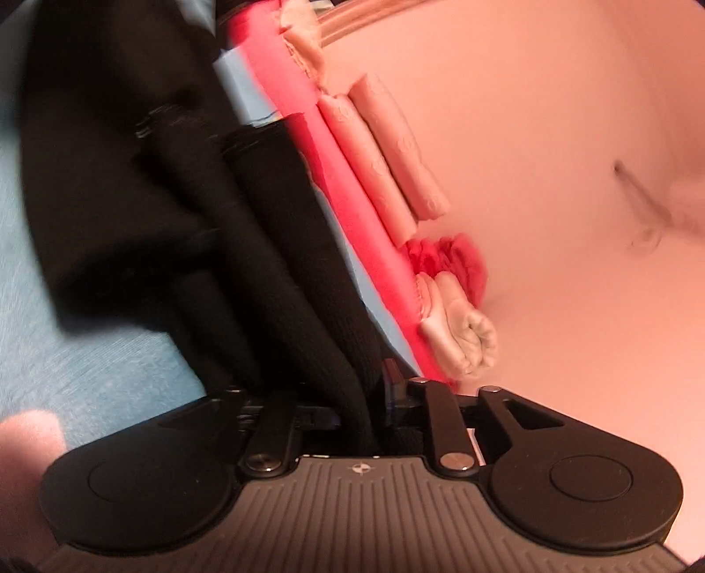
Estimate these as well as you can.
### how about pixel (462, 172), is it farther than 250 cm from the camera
no

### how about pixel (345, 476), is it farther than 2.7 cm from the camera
yes

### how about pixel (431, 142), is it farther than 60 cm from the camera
yes

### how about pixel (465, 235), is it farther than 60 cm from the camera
yes

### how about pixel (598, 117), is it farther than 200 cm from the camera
no

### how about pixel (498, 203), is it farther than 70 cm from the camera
yes

